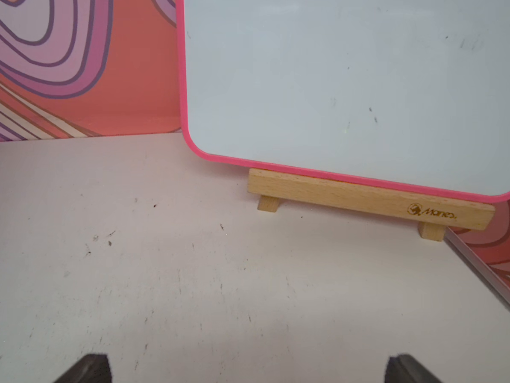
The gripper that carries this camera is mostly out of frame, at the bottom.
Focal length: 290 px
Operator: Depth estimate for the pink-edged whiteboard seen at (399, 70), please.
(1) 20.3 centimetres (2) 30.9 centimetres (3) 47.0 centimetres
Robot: 1
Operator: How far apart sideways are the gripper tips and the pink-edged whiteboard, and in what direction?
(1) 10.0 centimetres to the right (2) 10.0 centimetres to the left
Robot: 1
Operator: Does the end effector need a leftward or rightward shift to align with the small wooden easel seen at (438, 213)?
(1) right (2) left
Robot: 1
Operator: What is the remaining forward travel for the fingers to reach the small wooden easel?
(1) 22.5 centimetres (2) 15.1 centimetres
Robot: 2
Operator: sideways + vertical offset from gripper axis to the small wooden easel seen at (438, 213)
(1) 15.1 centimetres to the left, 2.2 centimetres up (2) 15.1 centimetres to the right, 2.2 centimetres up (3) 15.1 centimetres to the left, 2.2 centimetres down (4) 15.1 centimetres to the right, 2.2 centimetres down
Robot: 4
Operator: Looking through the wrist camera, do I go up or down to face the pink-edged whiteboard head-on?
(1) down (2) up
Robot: 2
